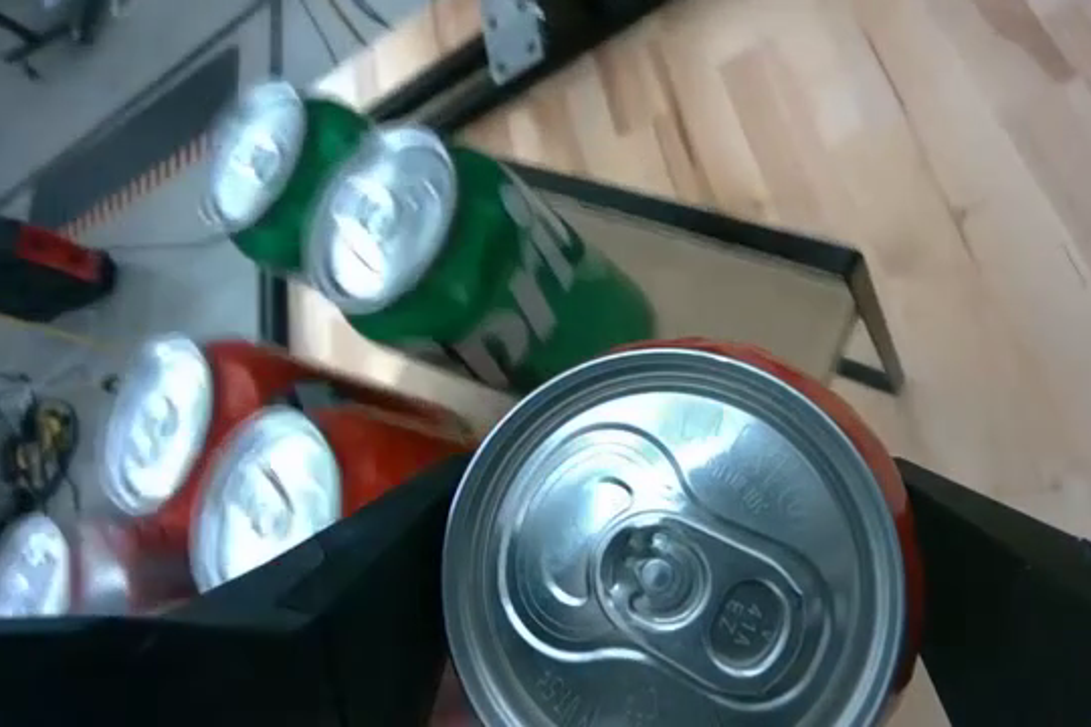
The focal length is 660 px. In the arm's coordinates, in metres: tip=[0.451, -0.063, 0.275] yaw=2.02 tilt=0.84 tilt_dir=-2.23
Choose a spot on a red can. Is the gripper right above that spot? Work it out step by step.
Red can: pixel (675, 544)
Going straight down, the gripper lands at: (676, 483)
Error right in the picture ≈ 0.010 m
Error up in the picture ≈ -0.014 m
Picture right, in the arm's axes = (cos(yaw), sin(yaw)) = (cos(2.02), sin(2.02)) = (-0.434, 0.901)
Picture up, in the arm's axes = (-sin(yaw), cos(yaw)) = (-0.901, -0.434)
Move = error right × picture right + error up × picture up = 0.010 × (-0.434, 0.901) + (-0.014) × (-0.901, -0.434) = (0.008, 0.015) m
Target = tip + move = (0.451, -0.063) + (0.008, 0.015) = (0.459, -0.048) m
Length of the move = √(0.008² + 0.015²) = 0.017 m
Lined up (within 0.02 m)? 0.017 < 0.02, so yes
